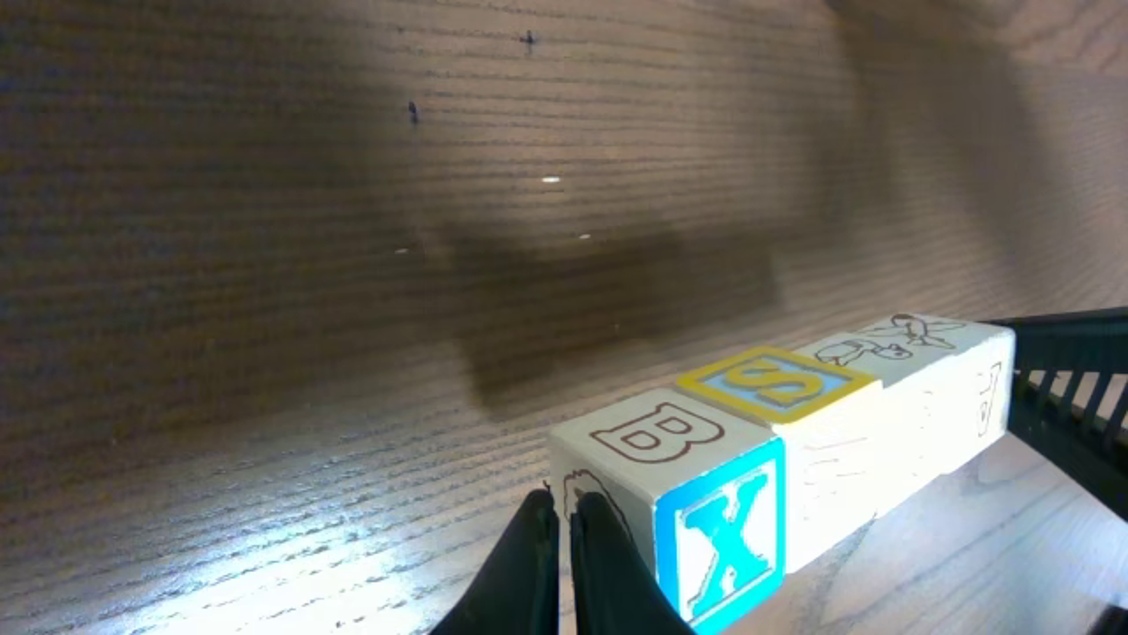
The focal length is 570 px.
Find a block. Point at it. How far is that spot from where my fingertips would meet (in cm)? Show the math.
Where the fingertips would meet: pixel (562, 521), depth ≈ 9.5 cm
Block: pixel (688, 466), depth ≈ 8.7 cm
Forward = object depth - fingertip depth = 8.7 - 9.5 = -0.8 cm
Right of the fingertips ≈ 1.9 cm
Down from the fingertips ≈ -1.1 cm
Straight-line distance = sqrt(forward^2 + right^2 + down^2) = sqrt((-0.8)^2 + 1.9^2 + (-1.1)^2) = 2.3 cm
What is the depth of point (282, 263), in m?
0.116
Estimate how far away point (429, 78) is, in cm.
13.2
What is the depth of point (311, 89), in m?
0.118
